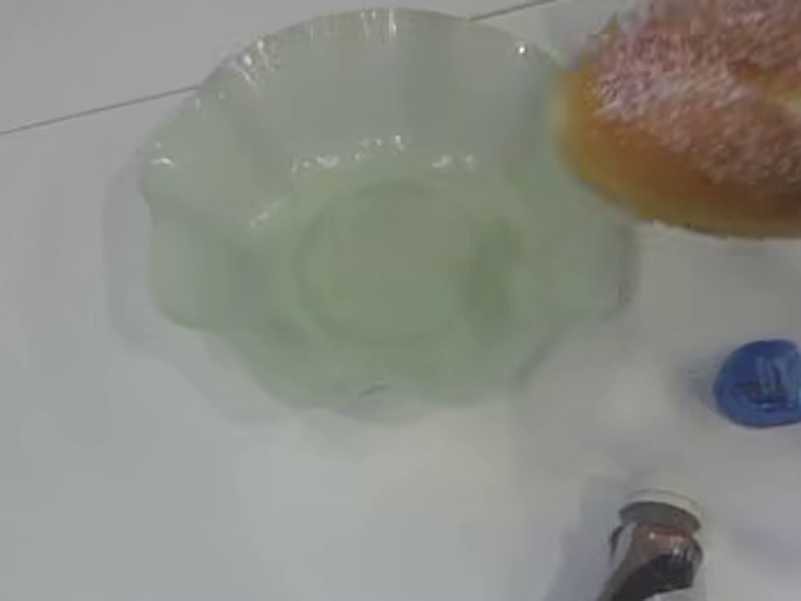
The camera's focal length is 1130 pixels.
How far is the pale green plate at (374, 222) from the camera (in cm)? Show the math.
True size ≈ 18.3 cm
Edge pixels: (379, 10), (391, 387)
Size in pixels = √((391 − 379)² + (387 − 10)²) = 377 px
Distance from the camera = focal length × true size / size in pixels = 1130 × 18.3 / 377 = 54.9 cm
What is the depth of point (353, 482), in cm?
50.4
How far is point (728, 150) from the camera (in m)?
0.30
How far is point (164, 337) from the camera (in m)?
0.54
